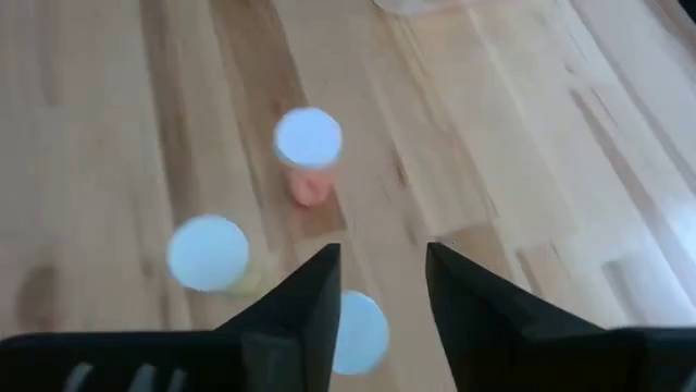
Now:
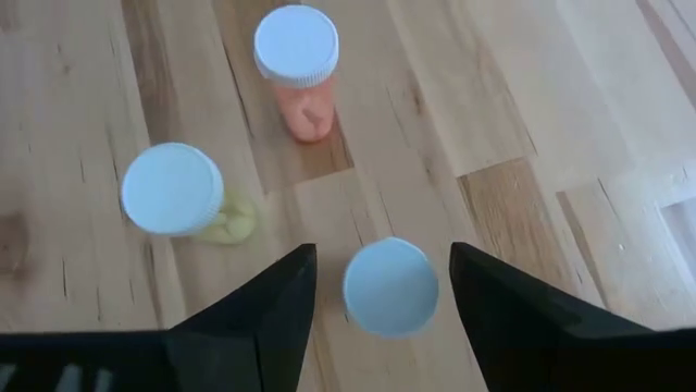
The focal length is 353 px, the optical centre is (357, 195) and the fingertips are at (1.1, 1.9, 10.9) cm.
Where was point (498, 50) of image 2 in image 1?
[466, 133]
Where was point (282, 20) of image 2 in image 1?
[300, 121]
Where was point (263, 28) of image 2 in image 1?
[284, 126]
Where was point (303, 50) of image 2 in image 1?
[315, 144]
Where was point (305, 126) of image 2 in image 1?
[307, 194]
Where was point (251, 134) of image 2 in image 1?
[260, 201]
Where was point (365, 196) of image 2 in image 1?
[356, 254]
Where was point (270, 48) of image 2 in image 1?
[289, 141]
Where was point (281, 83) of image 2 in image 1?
[295, 167]
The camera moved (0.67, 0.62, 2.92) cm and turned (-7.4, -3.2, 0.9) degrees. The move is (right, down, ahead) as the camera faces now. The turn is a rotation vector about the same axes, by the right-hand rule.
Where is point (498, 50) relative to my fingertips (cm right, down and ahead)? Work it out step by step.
Match in image 1: (466, 133)
Lens distortion: small
Corrected for the turn = (466, 133) rotated by (7.4, 3.2, -0.9) degrees = (491, 81)
Parallax in y = 81 - 50 = 31 px
Pixels from centre = 81 - 195 = -114 px
Depth = (focal length * move down - pixels from centre * move ahead) / parallax = (353 * 0.62 - (-114) * 2.92) / 31 = (218.86 - (-332.88)) / 31 = 551.74 / 31 = 17.8 cm
Right of the camera = (x - centre x) * depth / focal length = (498 - 357) * 17.8 / 353 = 7.1 cm
Down from the camera = (y - centre y) * depth / focal length = (50 - 195) * 17.8 / 353 = -7.3 cm
From the fingertips = (right, down, depth) - fingertips = (7.1, -7.3, 17.8) - (1.1, 1.9, 10.9) = (6.0, -9.2, 6.9) cm
Would the fingertips close on that exact spot? no
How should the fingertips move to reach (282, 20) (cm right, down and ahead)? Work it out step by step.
Match in image 1: (300, 121)
Lens distortion: small
Corrected for the turn = (300, 121) rotated by (7.4, 3.2, -0.9) degrees = (317, 73)
Parallax in y = 73 - 20 = 53 px
Pixels from centre = 73 - 195 = -122 px
Depth = (focal length * move down - pixels from centre * move ahead) / parallax = (353 * 0.62 - (-122) * 2.92) / 53 = (218.86 - (-356.24)) / 53 = 575.1 / 53 = 10.9 cm
Right of the camera = (x - centre x) * depth / focal length = (282 - 357) * 10.9 / 353 = -2.3 cm
Down from the camera = (y - centre y) * depth / focal length = (20 - 195) * 10.9 / 353 = -5.4 cm
From the fingertips = (right, down, depth) - fingertips = (-2.3, -5.4, 10.9) - (1.1, 1.9, 10.9) = (-3.4, -7.3, 0.0) cm
Would the fingertips close on that exact spot? no
